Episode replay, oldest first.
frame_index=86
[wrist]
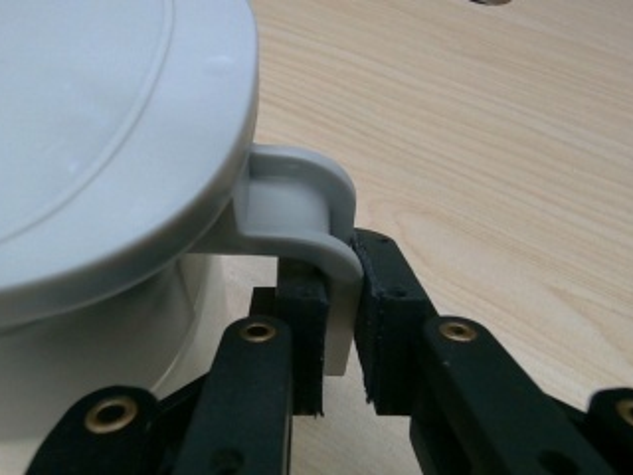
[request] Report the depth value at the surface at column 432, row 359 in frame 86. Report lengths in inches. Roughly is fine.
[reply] 3 in
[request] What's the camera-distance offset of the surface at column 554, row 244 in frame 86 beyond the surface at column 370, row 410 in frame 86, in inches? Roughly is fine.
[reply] 2 in
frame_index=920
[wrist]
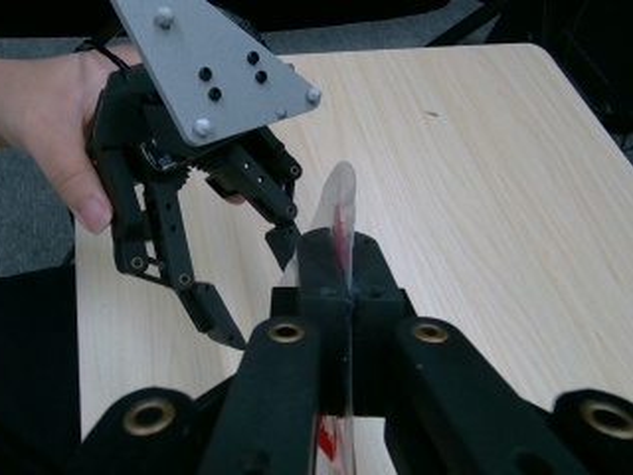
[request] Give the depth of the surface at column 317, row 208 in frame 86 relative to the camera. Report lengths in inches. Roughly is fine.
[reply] 4 in
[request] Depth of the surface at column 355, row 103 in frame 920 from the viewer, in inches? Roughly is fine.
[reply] 19 in
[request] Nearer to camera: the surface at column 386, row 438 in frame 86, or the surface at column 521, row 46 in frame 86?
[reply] The surface at column 386, row 438 in frame 86
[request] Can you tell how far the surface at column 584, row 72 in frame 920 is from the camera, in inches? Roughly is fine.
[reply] 56 in
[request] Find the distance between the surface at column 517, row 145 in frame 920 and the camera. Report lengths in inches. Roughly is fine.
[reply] 19 in
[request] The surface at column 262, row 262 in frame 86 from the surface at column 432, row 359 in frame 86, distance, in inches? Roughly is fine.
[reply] 5 in
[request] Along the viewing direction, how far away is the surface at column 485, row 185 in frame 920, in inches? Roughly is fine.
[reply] 18 in
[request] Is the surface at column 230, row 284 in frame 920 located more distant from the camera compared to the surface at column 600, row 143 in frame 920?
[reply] No
